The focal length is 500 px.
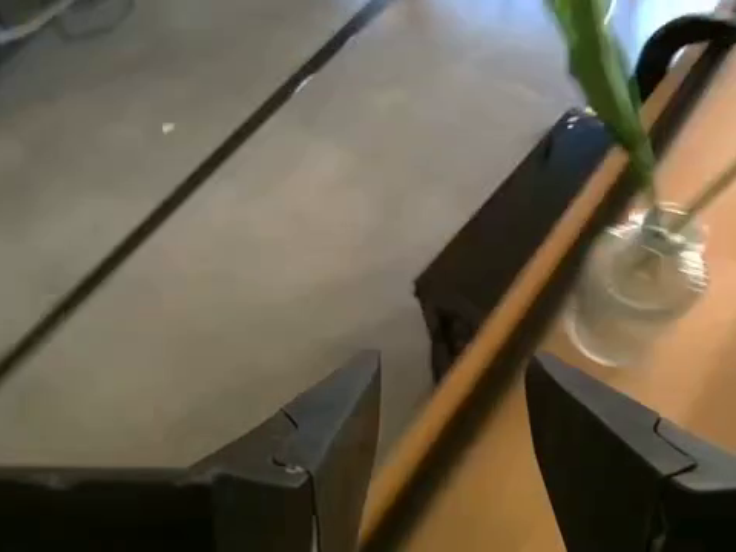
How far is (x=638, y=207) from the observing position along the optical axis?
34.6cm

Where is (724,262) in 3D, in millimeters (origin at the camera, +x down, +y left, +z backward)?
(-9, -243, -316)

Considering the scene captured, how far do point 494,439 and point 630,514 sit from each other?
0.836 feet

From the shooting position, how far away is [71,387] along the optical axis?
1479 mm

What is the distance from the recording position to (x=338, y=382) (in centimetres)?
8.7

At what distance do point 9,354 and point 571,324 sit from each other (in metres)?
1.745

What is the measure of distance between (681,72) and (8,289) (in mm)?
1924

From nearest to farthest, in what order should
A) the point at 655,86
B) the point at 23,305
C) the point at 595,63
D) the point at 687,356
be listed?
the point at 595,63 → the point at 687,356 → the point at 655,86 → the point at 23,305

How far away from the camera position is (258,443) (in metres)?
0.066

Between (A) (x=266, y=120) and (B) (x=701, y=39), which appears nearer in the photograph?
(B) (x=701, y=39)

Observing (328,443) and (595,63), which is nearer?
(328,443)

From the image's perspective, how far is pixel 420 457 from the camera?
299 millimetres

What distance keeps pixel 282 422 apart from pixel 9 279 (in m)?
1.990

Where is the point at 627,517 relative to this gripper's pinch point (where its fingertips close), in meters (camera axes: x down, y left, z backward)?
(0.012, -0.015, 0.045)

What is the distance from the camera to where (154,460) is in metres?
1.315

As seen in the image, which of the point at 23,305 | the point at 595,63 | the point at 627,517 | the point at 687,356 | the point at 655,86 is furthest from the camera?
the point at 23,305

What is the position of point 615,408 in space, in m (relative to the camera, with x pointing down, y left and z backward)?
(0.020, -0.038, -0.073)

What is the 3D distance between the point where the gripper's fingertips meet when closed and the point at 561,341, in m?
0.239

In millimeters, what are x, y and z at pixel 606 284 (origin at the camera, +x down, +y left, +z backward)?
(5, -133, -266)

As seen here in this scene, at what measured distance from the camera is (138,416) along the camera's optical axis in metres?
1.387

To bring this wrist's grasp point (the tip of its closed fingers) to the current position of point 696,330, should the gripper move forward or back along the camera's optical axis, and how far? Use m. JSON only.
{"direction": "forward", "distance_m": 0.193}

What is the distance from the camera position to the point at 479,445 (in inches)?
11.92

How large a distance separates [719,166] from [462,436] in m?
0.277

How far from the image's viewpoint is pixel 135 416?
1.389 metres

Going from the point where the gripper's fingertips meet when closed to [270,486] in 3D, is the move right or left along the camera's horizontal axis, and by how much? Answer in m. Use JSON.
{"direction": "left", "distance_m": 0.029}

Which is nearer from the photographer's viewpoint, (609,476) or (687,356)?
(609,476)

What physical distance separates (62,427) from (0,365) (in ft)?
1.084
